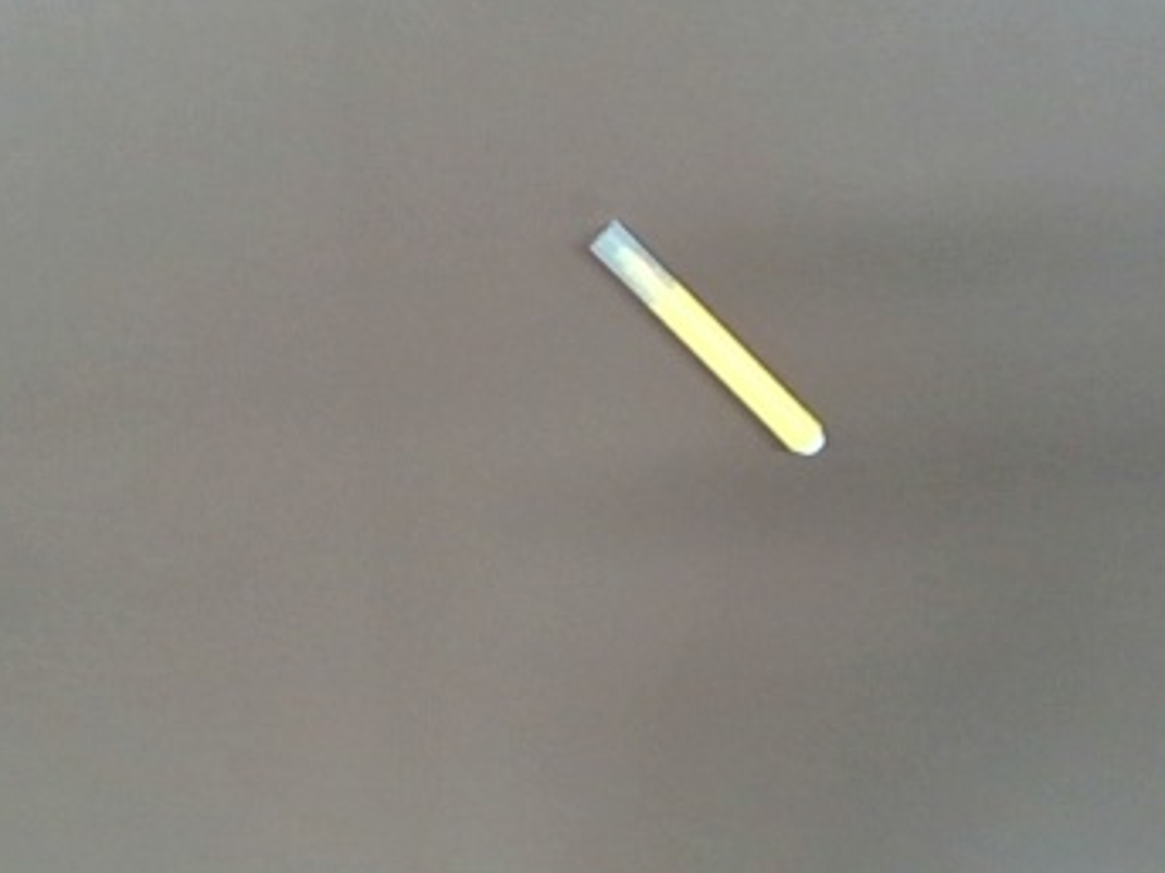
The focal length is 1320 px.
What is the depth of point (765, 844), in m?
0.649
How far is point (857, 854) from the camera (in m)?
0.655
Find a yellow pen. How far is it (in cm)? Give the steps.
Pixel: (704, 341)
Edge pixels: (600, 231), (818, 450)
Apparent size = √((818 − 600)² + (450 − 231)²) = 309 px
Real size ≈ 13.4 cm
Depth = focal length × real size / apparent size = 1320 × 13.4 / 309 = 57.2 cm
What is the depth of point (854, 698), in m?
0.623
